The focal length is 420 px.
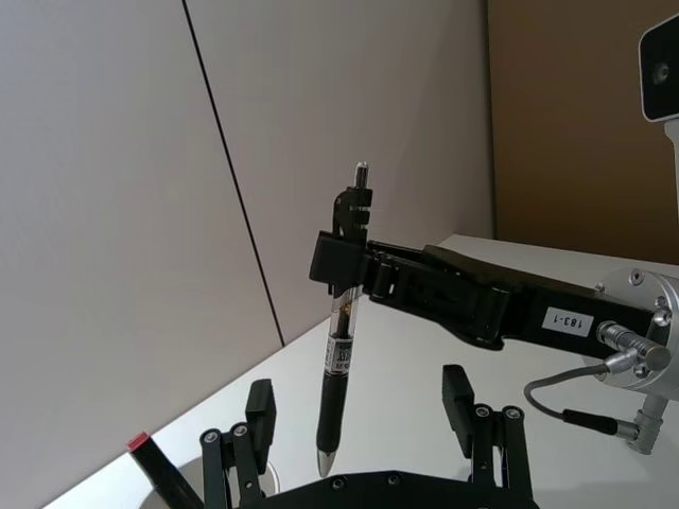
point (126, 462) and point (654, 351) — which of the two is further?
point (126, 462)

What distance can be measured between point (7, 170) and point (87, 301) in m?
0.133

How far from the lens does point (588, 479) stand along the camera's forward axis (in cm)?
32.9

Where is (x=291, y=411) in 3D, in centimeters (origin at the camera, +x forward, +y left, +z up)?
(45.5, 5.5, -17.9)

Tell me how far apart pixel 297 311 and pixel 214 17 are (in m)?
0.369

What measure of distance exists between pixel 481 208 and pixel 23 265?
2.488 feet

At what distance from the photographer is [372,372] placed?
491mm

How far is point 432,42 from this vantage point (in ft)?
2.197

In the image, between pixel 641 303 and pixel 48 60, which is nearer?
pixel 641 303

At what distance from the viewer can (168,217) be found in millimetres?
441

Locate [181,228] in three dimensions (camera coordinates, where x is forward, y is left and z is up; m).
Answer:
(0.452, 0.173, 0.022)

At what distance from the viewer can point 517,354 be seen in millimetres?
477

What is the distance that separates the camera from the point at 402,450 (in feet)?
1.263

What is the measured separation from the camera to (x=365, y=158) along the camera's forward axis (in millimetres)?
619

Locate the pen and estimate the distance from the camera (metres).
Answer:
[337, 385], 0.184 metres

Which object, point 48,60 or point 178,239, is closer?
point 48,60

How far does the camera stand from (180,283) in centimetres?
46.1

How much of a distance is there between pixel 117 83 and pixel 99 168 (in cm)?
8.1
